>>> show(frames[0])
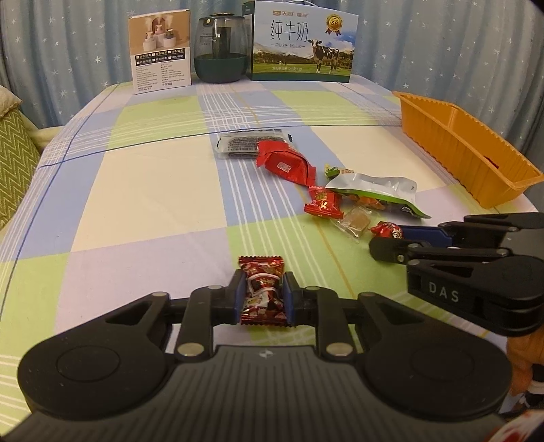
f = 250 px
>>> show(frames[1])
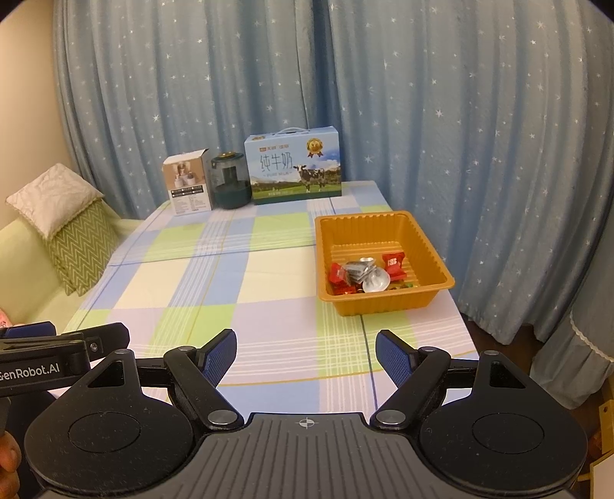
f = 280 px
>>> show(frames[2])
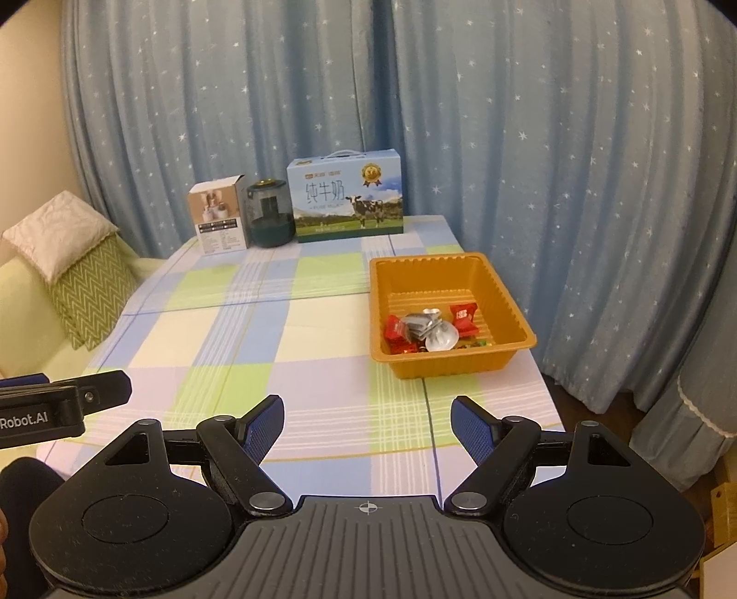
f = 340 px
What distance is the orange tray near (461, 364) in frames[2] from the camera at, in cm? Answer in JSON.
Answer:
{"estimate_cm": 44.0}
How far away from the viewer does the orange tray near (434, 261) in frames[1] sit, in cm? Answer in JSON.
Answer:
{"estimate_cm": 46.5}
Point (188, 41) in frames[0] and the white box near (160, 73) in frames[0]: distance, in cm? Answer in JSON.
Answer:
{"estimate_cm": 9.3}
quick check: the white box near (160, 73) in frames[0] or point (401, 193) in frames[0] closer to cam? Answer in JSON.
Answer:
{"estimate": "point (401, 193) in frames[0]"}
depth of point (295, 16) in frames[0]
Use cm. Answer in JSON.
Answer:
{"estimate_cm": 44.6}
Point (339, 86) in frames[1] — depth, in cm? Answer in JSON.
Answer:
{"estimate_cm": 80.6}
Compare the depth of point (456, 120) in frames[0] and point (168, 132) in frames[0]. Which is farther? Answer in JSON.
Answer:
{"estimate": "point (456, 120) in frames[0]"}
